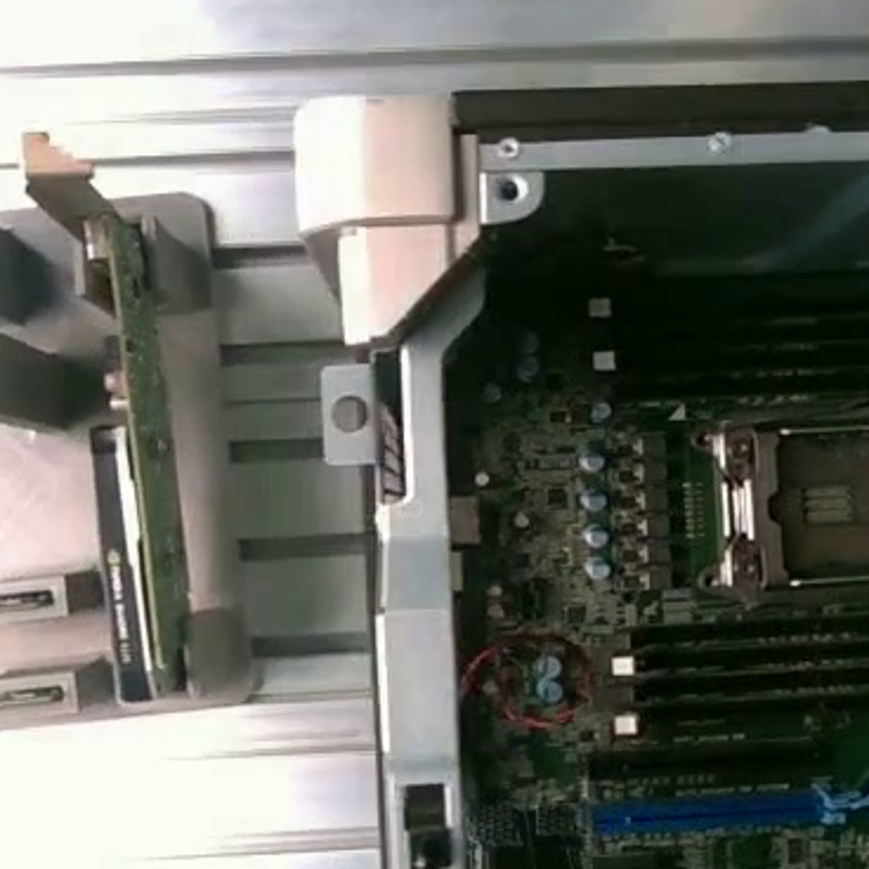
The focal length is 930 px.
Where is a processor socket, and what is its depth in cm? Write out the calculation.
Pixel: (827, 499)
Endpoints: (811, 418), (825, 587)
Apparent span = √((825 - 811)² + (587 - 418)²) = 170 px
True span ≈ 6.6 cm
Depth = focal length × true span / apparent span = 930 × 6.6 / 170 = 36.1 cm
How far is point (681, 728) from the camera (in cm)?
36.2
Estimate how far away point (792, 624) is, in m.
0.361
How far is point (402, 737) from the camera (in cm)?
21.1
